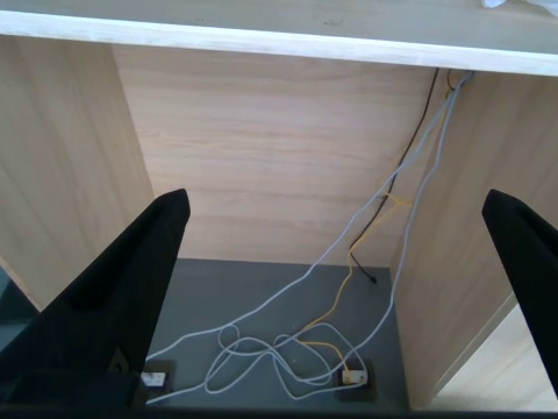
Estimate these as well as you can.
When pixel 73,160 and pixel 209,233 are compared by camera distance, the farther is pixel 209,233.
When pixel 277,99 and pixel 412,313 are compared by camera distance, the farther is pixel 412,313.
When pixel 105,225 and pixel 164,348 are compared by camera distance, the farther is pixel 164,348.
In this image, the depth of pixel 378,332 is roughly 46.1 inches.
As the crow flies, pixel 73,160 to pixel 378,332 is 35.9 inches.
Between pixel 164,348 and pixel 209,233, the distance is 14.0 inches.
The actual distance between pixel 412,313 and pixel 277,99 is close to 26.2 inches.
